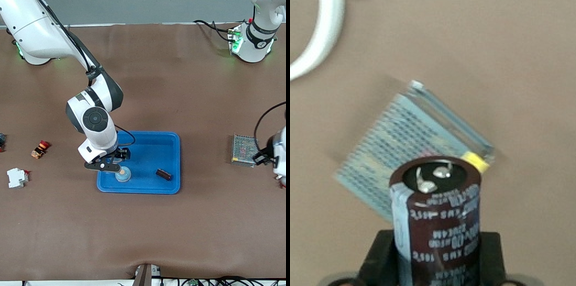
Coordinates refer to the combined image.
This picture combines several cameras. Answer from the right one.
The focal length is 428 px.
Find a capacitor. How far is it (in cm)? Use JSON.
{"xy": [435, 232], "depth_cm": 13.2}
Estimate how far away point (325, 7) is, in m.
0.377
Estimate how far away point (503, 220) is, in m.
0.437
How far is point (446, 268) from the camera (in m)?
0.137
